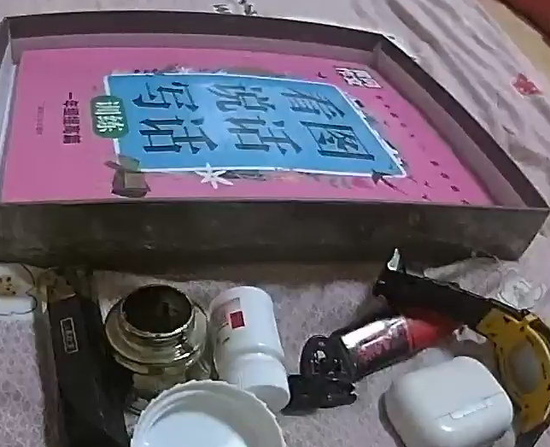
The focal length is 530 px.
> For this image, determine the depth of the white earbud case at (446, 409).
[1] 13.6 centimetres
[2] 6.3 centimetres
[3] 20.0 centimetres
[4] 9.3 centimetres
[3] 20.0 centimetres
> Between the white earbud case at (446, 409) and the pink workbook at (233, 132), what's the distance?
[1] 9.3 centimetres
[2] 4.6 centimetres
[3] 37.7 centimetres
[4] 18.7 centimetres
[4] 18.7 centimetres
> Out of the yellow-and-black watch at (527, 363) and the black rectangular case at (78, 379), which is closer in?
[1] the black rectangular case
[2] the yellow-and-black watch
[1] the black rectangular case
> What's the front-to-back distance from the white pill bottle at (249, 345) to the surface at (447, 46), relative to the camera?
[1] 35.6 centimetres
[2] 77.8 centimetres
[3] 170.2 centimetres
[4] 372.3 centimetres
[1] 35.6 centimetres
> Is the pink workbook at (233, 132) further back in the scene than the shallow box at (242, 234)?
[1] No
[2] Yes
[2] Yes
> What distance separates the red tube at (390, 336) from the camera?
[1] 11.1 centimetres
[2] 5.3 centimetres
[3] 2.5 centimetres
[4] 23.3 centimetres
[4] 23.3 centimetres
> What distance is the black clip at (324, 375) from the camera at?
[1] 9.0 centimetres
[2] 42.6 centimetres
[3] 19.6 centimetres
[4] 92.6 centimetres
[3] 19.6 centimetres
